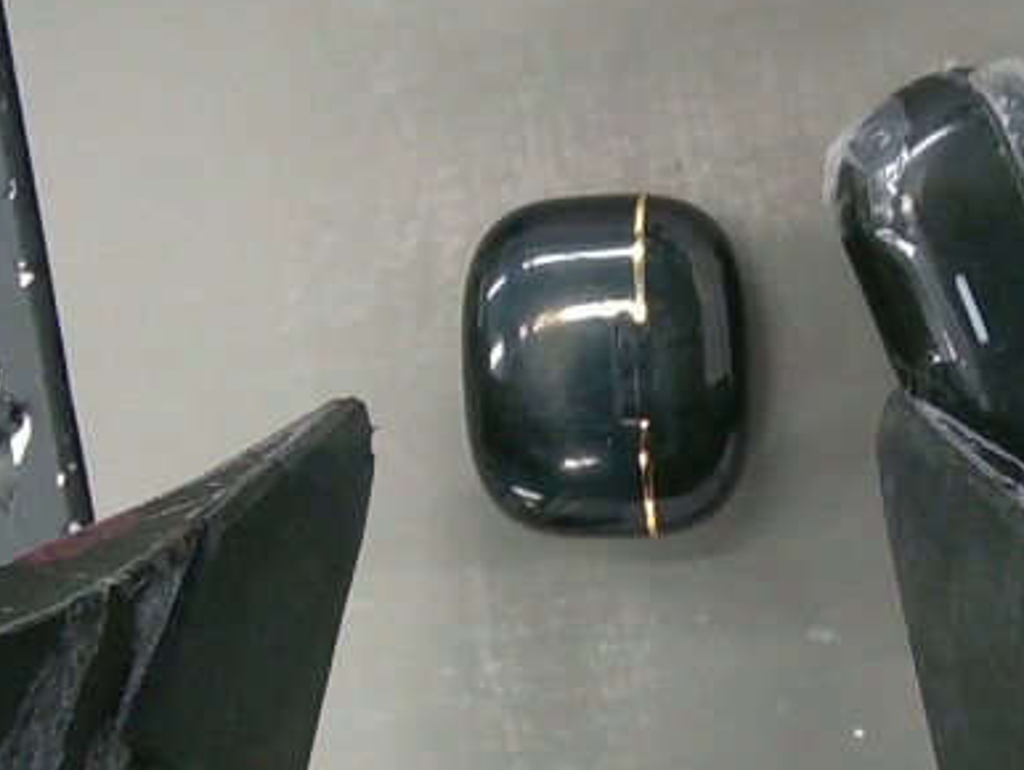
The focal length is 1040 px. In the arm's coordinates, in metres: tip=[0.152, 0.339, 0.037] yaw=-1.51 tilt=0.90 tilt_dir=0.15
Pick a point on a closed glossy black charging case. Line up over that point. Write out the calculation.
Closed glossy black charging case: at (603, 367)
Going straight down, the gripper lands at: (627, 430)
Offset right in the image ≈ -0.003 m
Offset up in the image ≈ 0.009 m
Image right, in the arm's axes = (cos(yaw), sin(yaw)) = (cos(-1.51), sin(-1.51)) = (0.061, -0.998)
Image up, in the arm's axes = (-sin(yaw), cos(yaw)) = (0.998, 0.061)
Move = offset right × image right + offset up × image up = -0.003 × (0.061, -0.998) + 0.009 × (0.998, 0.061) = (0.009, 0.004) m
Target = tip + move = (0.152, 0.339) + (0.009, 0.004) = (0.161, 0.343) m
Distance to move = √(0.009² + 0.004²) = 0.010 m
Lined up before the move (within 0.02 m)? 0.010 < 0.02, so yes
